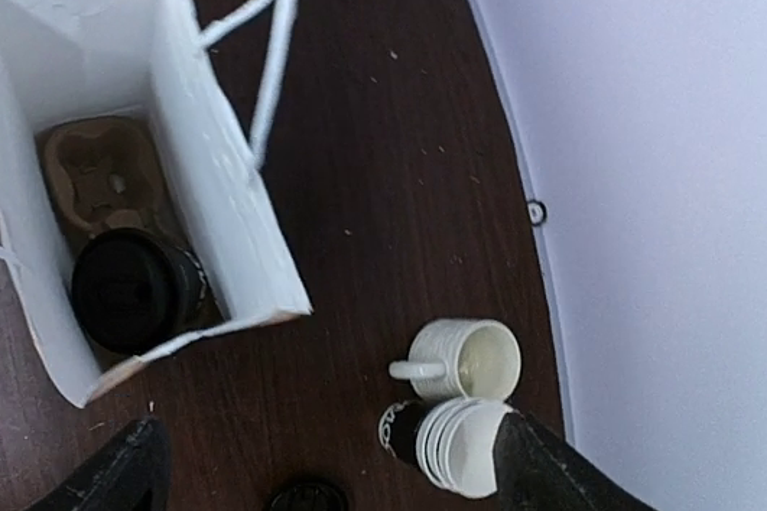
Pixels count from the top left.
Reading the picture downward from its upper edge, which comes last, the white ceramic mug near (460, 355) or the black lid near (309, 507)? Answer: the black lid
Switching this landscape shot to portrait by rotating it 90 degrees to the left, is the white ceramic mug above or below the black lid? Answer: above
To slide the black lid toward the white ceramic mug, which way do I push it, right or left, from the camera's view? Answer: right
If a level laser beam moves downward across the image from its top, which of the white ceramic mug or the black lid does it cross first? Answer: the white ceramic mug
